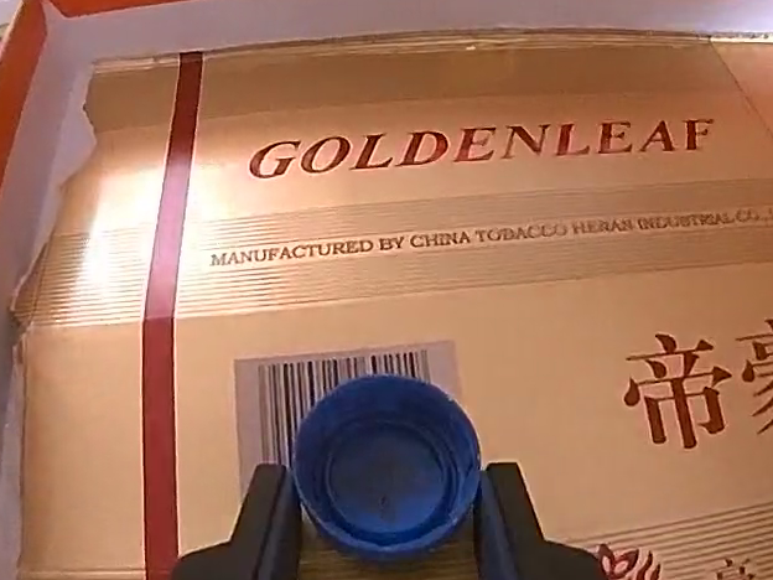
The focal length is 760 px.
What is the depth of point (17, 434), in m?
0.131
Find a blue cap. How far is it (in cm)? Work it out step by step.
Pixel: (387, 456)
Edges: (292, 468), (478, 468)
Apparent span = 478 − 292 = 186 px
True span ≈ 2.9 cm
Distance = focal length × true span ÷ apparent span = 760 × 2.9 ÷ 186 = 11.8 cm
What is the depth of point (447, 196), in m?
0.164
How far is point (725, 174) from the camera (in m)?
0.169
